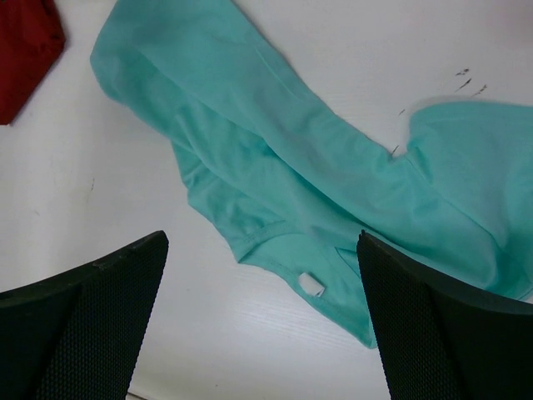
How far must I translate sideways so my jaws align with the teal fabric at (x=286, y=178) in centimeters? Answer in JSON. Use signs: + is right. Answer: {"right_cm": 1.7}
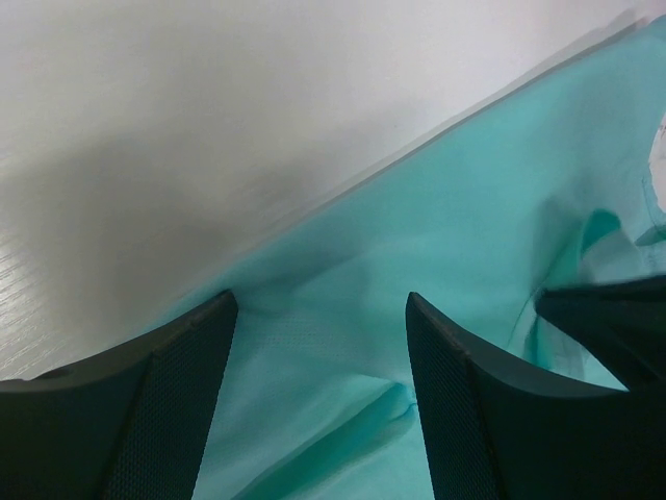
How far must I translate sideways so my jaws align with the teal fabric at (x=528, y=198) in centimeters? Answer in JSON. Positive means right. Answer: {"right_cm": 11.6}
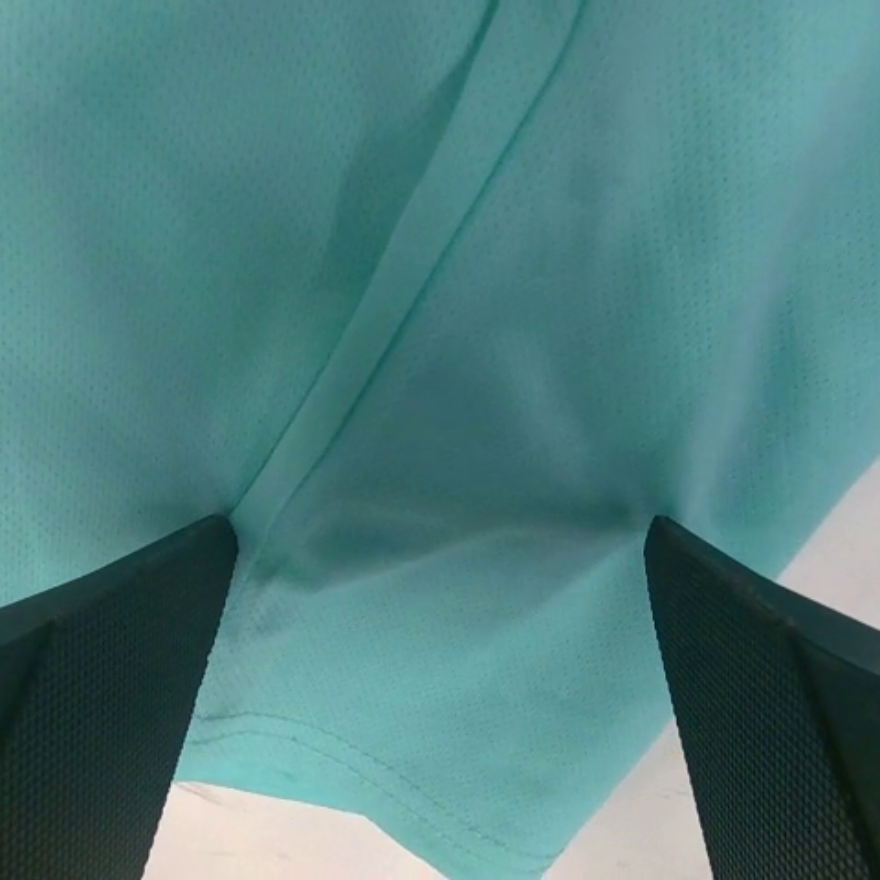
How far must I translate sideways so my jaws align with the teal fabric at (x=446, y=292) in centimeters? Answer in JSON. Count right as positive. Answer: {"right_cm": 0.3}
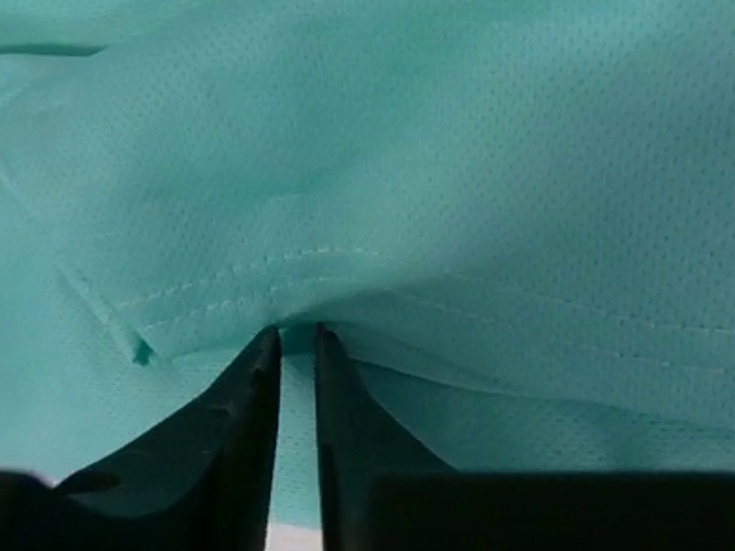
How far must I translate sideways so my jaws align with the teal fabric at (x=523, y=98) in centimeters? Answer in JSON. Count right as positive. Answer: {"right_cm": 3.6}
